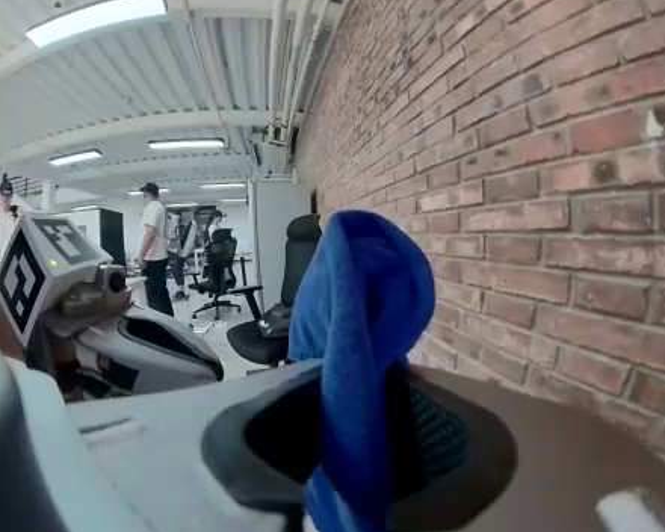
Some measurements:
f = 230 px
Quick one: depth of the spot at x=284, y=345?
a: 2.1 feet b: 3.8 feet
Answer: b: 3.8 feet
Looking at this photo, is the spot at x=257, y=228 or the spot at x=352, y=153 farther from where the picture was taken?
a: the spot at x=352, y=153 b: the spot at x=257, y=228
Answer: b: the spot at x=257, y=228
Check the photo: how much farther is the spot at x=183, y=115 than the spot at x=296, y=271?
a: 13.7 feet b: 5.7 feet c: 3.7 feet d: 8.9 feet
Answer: c: 3.7 feet
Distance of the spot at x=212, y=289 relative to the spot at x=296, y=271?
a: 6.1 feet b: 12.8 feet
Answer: a: 6.1 feet
